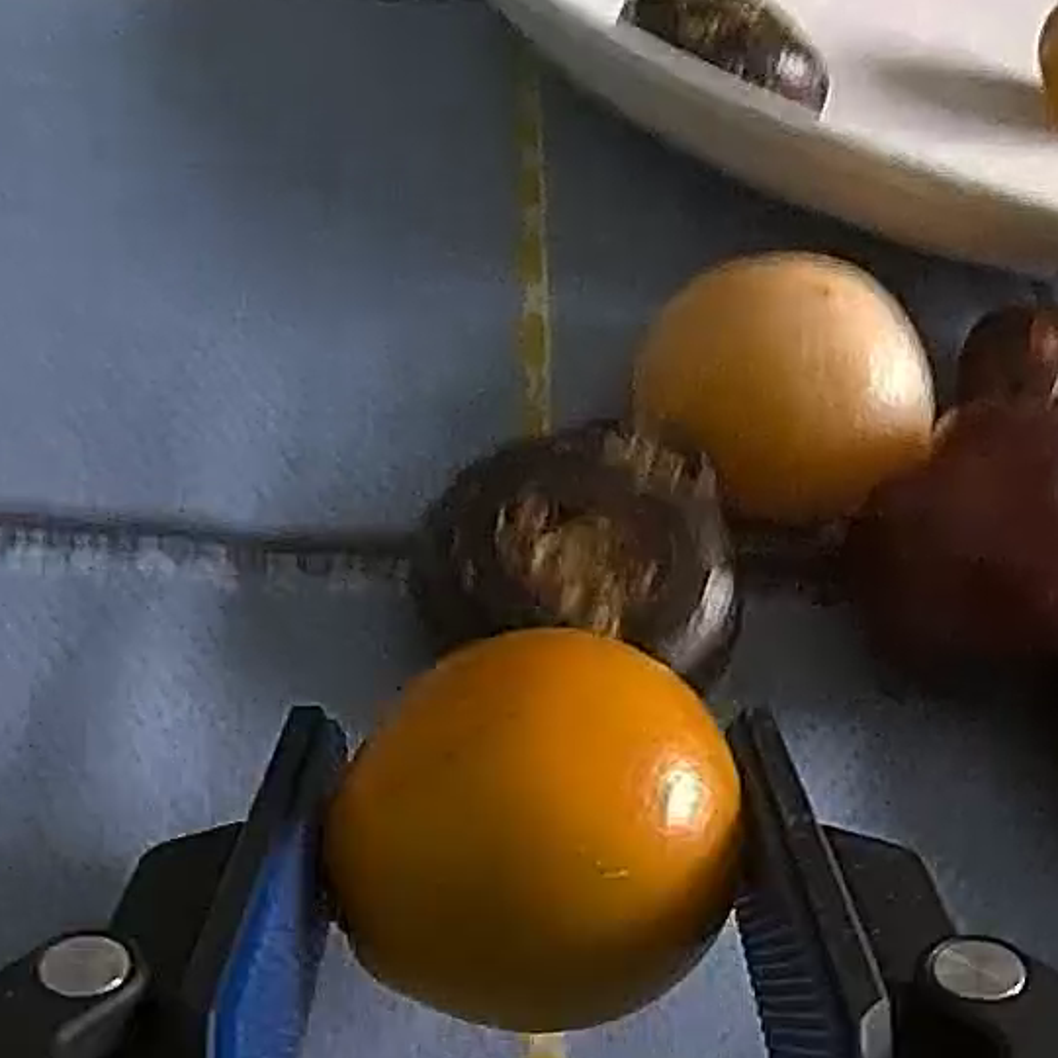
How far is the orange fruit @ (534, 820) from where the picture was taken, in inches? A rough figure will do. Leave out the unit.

4

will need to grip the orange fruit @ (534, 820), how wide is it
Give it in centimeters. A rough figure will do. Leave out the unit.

3

